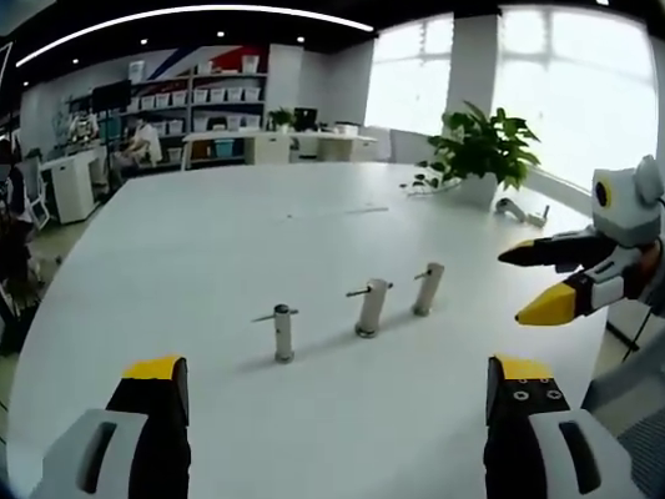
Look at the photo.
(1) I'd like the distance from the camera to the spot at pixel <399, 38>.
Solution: 313.4 centimeters
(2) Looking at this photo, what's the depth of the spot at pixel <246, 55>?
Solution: 408.2 centimeters
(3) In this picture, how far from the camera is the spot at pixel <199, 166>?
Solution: 416.3 centimeters
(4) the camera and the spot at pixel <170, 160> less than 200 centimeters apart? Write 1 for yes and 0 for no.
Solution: 0
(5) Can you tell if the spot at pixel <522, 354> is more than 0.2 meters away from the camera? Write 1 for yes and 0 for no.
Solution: 1
